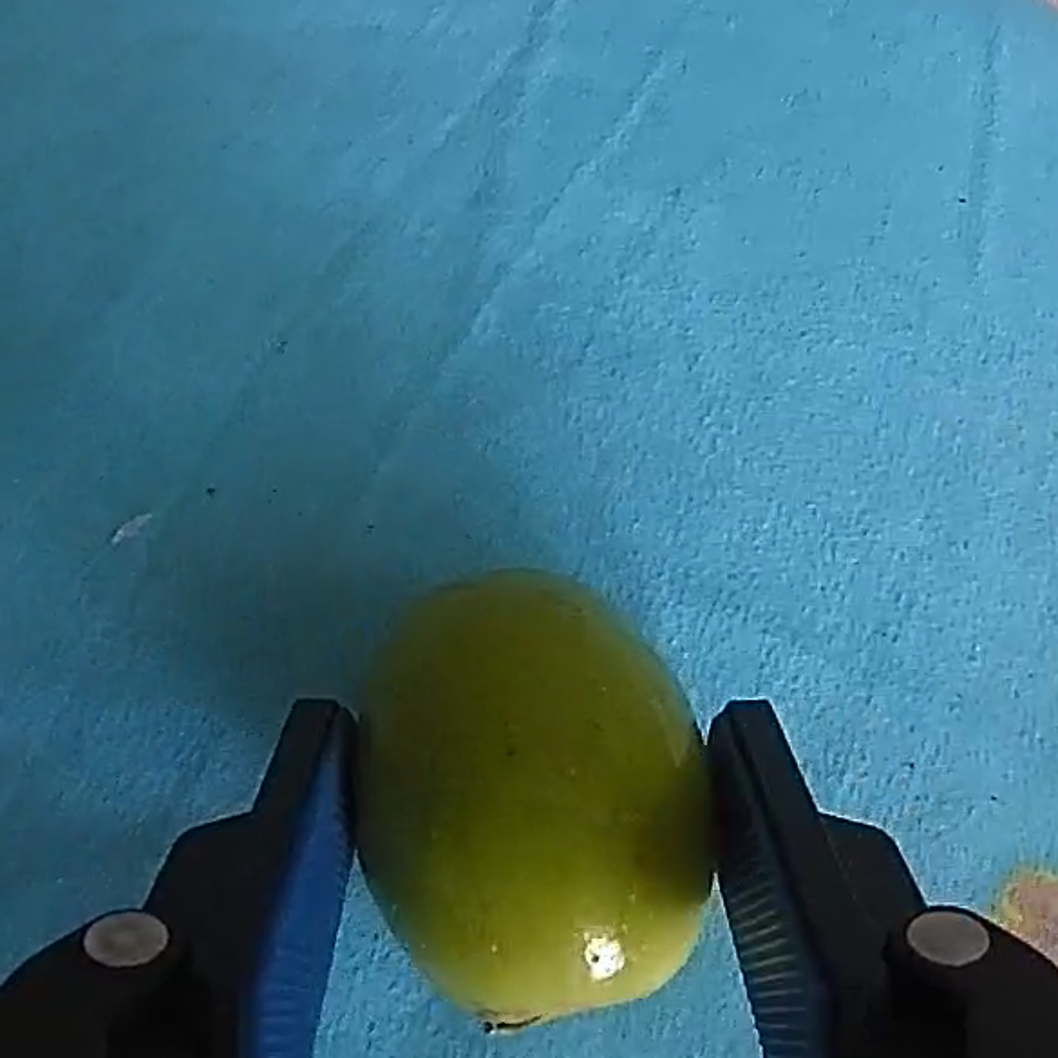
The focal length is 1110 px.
[request] Going by the photo, to move the blue cloth at (169, 286) to where the green fruit at (530, 774) is, would you go right or left?
[reply] right
[request] With the gripper fingers opening to 20 millimeters, is the green fruit at (530, 774) too wide to fit between them?
[reply] Yes.
[request] Direction in the image for moving the blue cloth at (169, 286) to the green fruit at (530, 774)? Answer up or down.
[reply] down
[request] Which is it for the blue cloth at (169, 286) to reach the green fruit at (530, 774): farther from the camera, or closer to it?
[reply] closer
